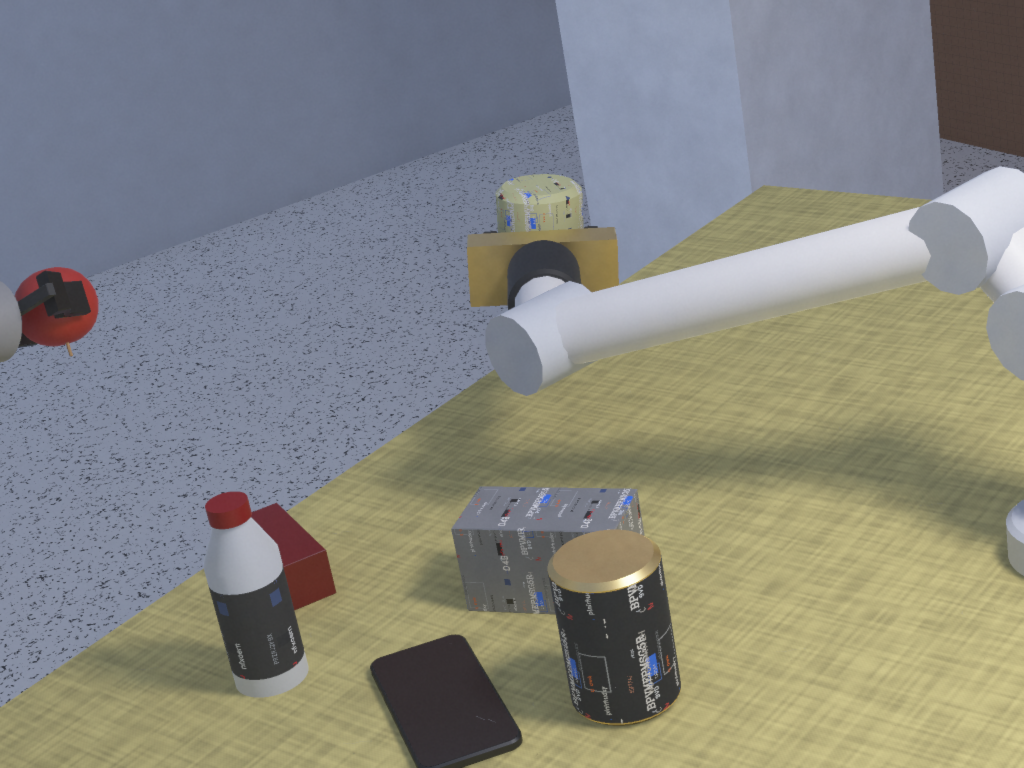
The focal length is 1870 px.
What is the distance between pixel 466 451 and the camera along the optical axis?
1.62 m

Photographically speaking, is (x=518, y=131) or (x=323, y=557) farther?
(x=518, y=131)

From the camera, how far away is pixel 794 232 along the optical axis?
6.411 ft

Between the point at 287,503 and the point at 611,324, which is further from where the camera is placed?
the point at 287,503

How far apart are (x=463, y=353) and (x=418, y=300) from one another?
344 mm

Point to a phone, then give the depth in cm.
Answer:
[445, 704], 126.2 cm

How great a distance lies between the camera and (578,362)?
4.606 ft

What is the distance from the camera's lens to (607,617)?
1.18 metres

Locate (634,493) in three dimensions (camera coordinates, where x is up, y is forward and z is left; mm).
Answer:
(-79, 1353, -89)

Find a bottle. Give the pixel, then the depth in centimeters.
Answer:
(252, 600), 129.0 centimeters

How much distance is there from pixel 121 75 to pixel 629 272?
222.4 cm

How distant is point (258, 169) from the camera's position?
4781 mm

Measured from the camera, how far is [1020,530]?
1.29 metres

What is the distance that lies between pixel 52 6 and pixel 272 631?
132.92 inches

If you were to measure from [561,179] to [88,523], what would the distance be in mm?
1973

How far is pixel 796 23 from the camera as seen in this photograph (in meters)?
2.51

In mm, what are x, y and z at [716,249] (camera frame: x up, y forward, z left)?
(140, 1948, -213)

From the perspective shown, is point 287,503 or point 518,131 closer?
point 287,503

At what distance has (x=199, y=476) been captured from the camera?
3483 mm
